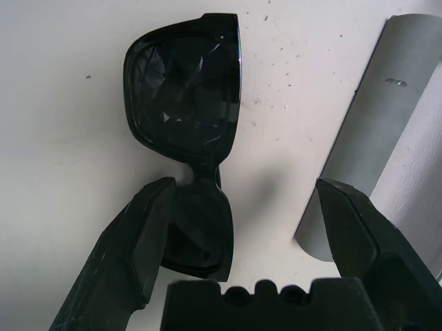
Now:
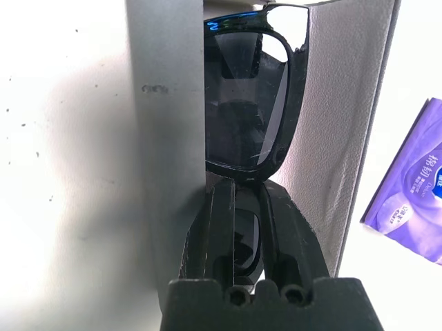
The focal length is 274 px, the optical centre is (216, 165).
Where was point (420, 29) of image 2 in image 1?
out of view
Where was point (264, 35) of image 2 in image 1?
out of view
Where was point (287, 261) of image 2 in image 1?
on the gripper
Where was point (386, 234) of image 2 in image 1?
out of view
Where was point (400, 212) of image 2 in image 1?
out of view
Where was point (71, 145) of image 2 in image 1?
[310, 106]
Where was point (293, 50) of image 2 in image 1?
out of view
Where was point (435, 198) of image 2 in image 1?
out of view
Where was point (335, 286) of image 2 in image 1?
on the gripper
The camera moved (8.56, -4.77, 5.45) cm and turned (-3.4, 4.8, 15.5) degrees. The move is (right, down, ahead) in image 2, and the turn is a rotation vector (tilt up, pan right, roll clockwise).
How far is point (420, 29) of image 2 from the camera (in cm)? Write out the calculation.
In image 1: out of view, so can't triangulate
Depth by eye ≈ 18.5 cm
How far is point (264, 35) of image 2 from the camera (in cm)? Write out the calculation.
In image 1: out of view, so can't triangulate
Depth by eye ≈ 9.8 cm
